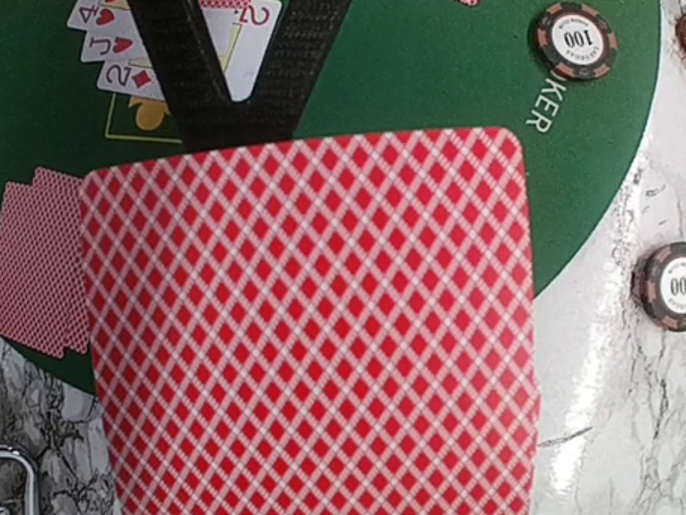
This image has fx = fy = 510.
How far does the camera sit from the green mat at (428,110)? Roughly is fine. 22 cm
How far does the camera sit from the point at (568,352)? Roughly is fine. 21 cm
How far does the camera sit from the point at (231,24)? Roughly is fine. 23 cm
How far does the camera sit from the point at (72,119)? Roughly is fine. 24 cm
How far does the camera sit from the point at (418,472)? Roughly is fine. 6 cm
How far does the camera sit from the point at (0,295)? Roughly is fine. 24 cm
